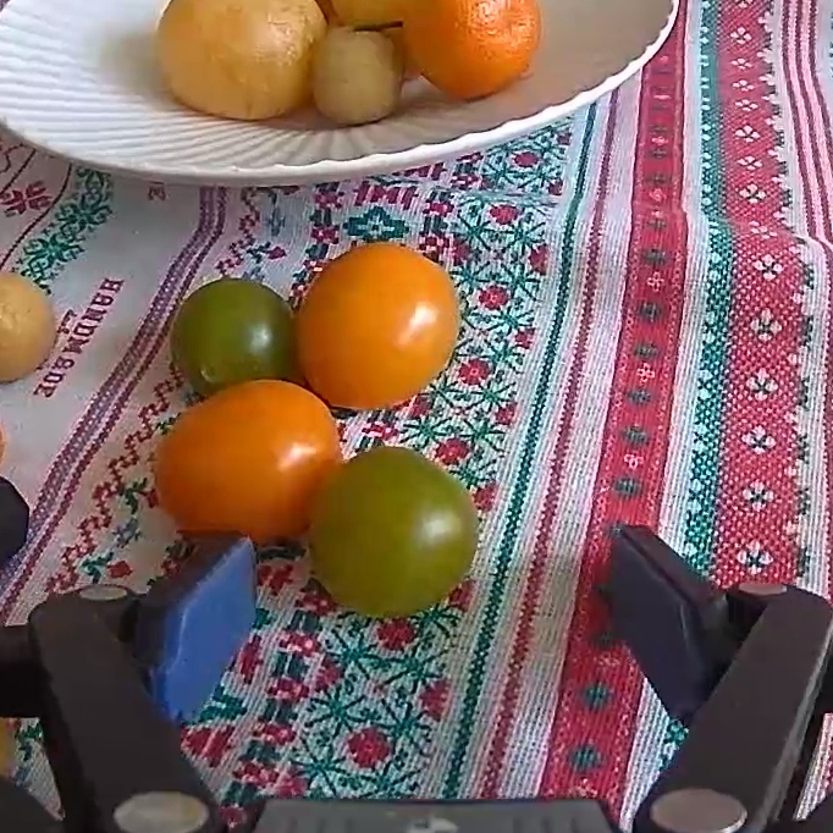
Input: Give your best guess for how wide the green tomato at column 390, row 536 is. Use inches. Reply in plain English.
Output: For the green tomato at column 390, row 536, the width is 1.1 inches.
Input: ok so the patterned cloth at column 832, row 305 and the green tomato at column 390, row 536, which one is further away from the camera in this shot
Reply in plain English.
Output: Out of the patterned cloth at column 832, row 305 and the green tomato at column 390, row 536, the one further from the camera is the patterned cloth.
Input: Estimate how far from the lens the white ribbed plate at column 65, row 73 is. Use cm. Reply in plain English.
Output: Looking through the camera, the white ribbed plate at column 65, row 73 is about 24.9 centimeters away.
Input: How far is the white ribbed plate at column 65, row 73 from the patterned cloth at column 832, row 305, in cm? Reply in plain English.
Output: The 3D distance between the white ribbed plate at column 65, row 73 and the patterned cloth at column 832, row 305 comes to 22.0 centimeters.
